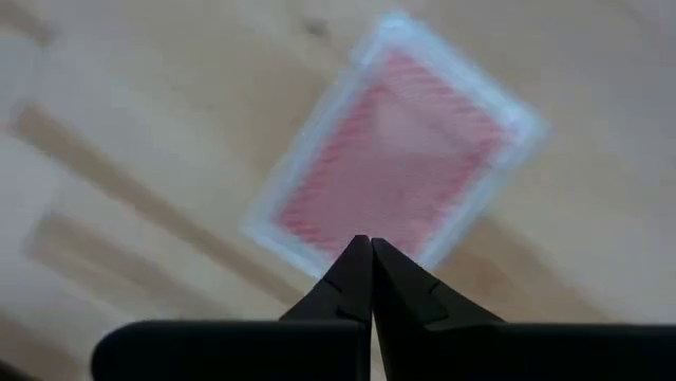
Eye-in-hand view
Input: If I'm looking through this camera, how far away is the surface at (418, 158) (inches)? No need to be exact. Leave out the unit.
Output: 5
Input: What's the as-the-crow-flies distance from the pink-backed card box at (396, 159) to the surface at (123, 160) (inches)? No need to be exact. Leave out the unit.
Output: 4
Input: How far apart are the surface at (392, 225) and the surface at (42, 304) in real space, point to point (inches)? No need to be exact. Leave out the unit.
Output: 6
